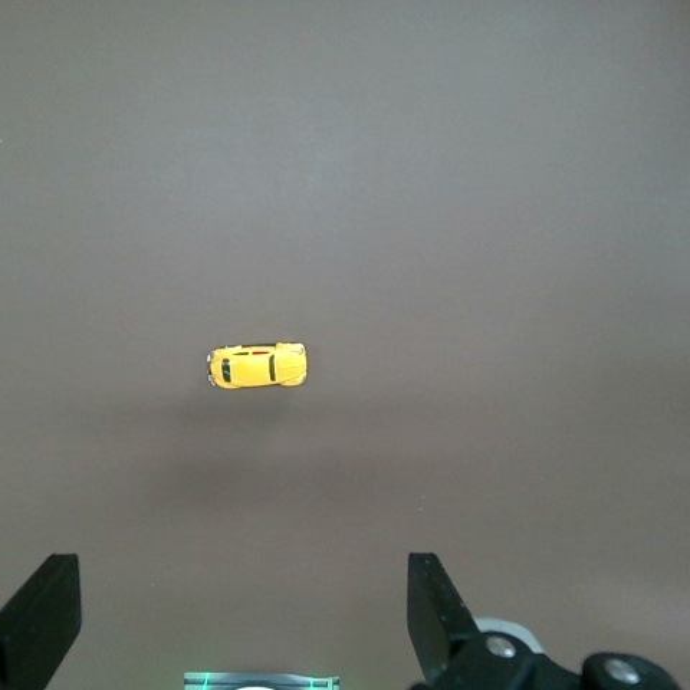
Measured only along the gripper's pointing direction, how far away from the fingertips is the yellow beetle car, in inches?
about 17 inches
